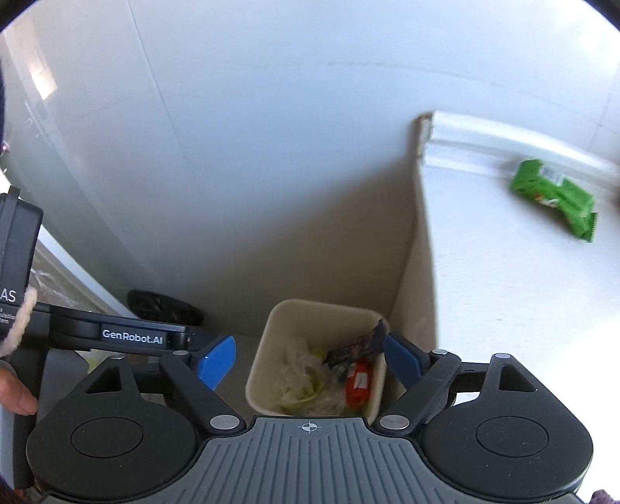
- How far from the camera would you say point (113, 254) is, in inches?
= 24.7
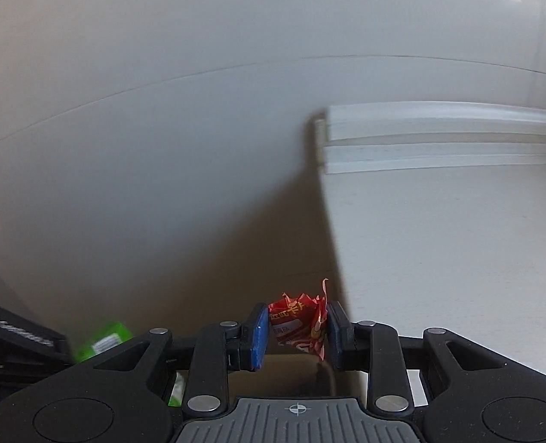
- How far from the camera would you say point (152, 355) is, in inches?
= 2.9
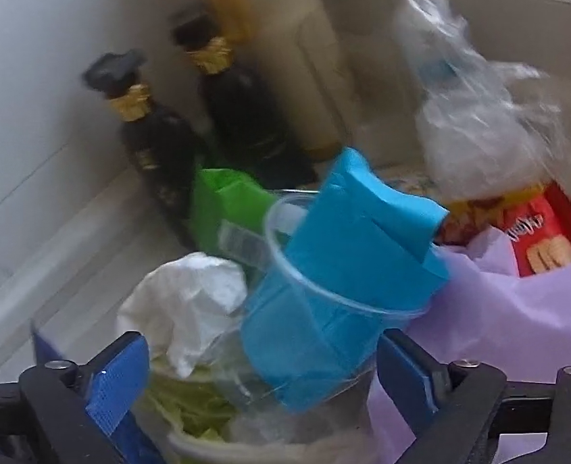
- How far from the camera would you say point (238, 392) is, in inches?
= 8.2
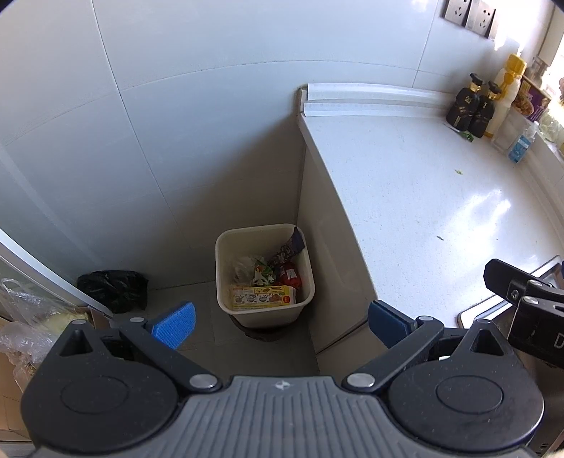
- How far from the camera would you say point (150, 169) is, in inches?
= 19.0
